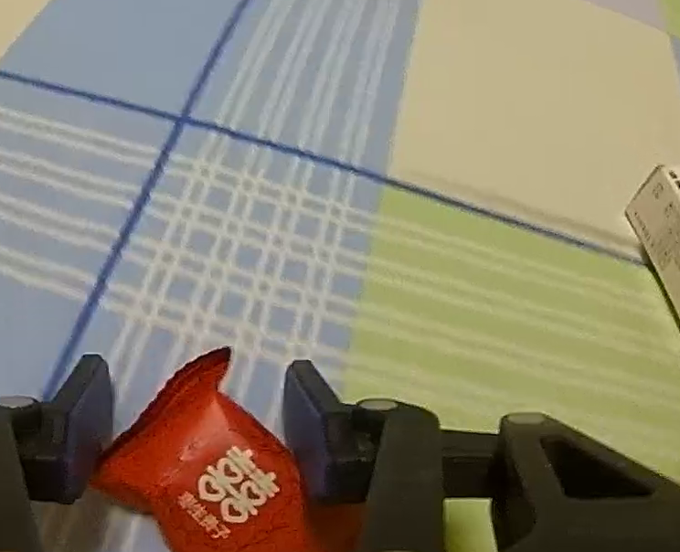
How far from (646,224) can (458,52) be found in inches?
4.26

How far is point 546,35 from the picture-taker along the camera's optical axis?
306mm

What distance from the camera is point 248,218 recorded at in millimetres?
207

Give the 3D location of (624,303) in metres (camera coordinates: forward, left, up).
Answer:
(0.225, -0.100, -0.011)

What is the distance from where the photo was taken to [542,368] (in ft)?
0.662

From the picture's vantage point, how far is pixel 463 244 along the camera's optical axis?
222mm

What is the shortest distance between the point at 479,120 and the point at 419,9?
71mm

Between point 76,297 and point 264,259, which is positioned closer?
point 76,297

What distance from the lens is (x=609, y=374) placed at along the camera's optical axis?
0.207m

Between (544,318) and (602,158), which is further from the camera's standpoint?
(602,158)

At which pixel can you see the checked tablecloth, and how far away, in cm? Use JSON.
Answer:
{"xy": [265, 13], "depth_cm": 26.7}

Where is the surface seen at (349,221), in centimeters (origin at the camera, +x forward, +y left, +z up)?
(21.6, -0.3, 1.7)

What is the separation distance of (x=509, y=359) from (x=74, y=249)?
0.436 feet

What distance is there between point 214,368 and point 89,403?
0.111ft

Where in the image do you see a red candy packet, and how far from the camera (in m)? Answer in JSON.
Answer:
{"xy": [219, 479], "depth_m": 0.137}

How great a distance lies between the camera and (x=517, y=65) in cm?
28.6

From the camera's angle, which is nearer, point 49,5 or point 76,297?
point 76,297

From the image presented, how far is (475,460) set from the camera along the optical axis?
4.14 inches

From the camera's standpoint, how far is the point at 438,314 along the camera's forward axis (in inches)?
8.03
